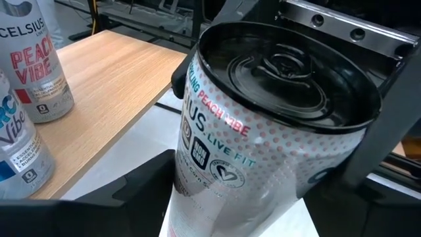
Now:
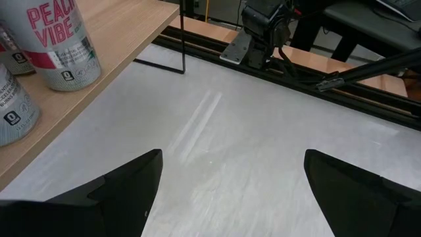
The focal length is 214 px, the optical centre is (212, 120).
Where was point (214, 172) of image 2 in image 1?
hidden
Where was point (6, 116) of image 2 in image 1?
[24, 175]
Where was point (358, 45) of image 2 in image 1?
hidden
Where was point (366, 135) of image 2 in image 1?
hidden
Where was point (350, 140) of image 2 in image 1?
hidden
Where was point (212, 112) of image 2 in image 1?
hidden
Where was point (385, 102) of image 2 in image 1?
[386, 160]
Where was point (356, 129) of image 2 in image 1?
hidden
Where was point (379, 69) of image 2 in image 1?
hidden
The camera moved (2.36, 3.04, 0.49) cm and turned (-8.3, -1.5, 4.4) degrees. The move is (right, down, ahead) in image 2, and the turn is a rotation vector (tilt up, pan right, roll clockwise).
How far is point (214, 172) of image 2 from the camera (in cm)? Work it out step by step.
Match in image 1: hidden, so can't triangulate
Depth ≈ 33.7 cm
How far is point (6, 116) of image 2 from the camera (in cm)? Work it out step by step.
Match in image 1: (24, 175)
Lens distortion: small
Without the rotation = (24, 175) rotated by (8.3, 1.5, -4.4) degrees = (42, 155)
Parallax in y = 155 - 116 = 39 px
Pixels from centre = 155 - 120 = 35 px
Depth = (focal length · move down - pixels from centre · move ahead) / parallax = (214 · 3.04 - 35 · 0.49) / 39 = (650.56 - 17.15) / 39 = 633.41 / 39 = 16.2 cm
